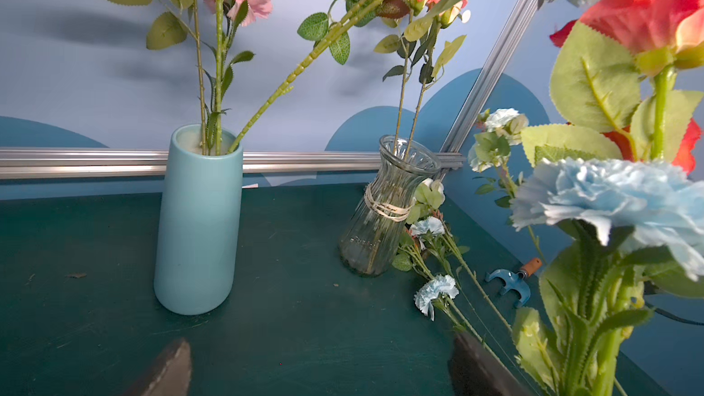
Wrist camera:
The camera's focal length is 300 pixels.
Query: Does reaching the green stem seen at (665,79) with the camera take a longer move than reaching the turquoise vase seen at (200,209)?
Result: no
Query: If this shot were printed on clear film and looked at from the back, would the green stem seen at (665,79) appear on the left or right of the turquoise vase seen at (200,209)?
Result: left
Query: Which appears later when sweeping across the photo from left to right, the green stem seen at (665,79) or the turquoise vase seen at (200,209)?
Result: the green stem
